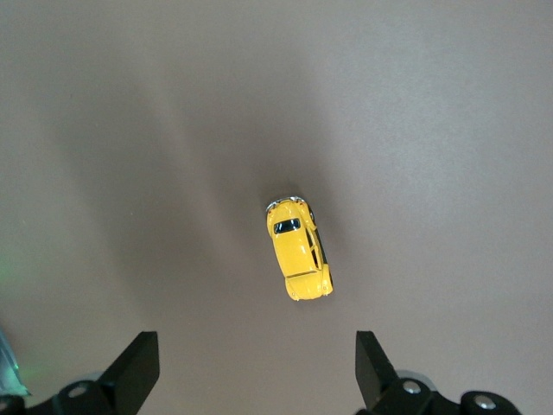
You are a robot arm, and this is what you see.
- Does the yellow beetle car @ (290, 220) lie on the left-hand or right-hand side of the gripper?
- right
- Is it an upward or downward move in the gripper's image to point at the yellow beetle car?
- up
- How far in the gripper's pointing direction does the yellow beetle car lie beyond the fingertips? I need it in m.
- about 0.157 metres
